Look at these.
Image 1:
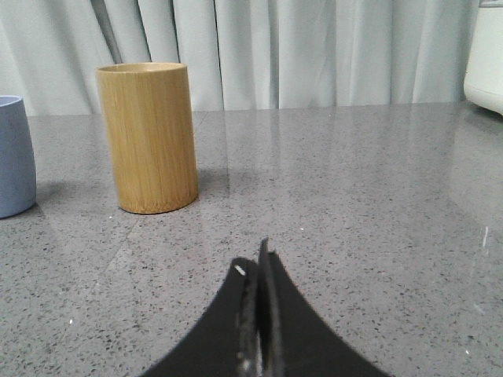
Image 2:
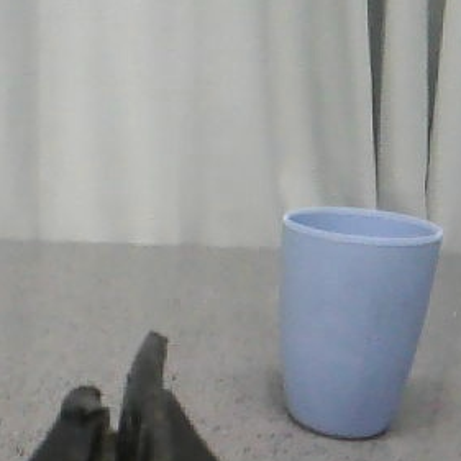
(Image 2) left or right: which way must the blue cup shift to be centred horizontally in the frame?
Left.

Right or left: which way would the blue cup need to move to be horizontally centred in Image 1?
Right.

